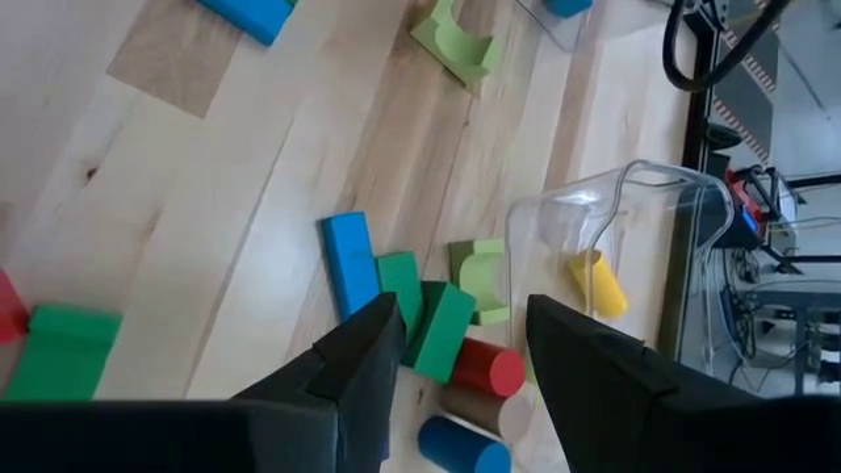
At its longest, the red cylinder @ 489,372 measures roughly 4 centimetres.
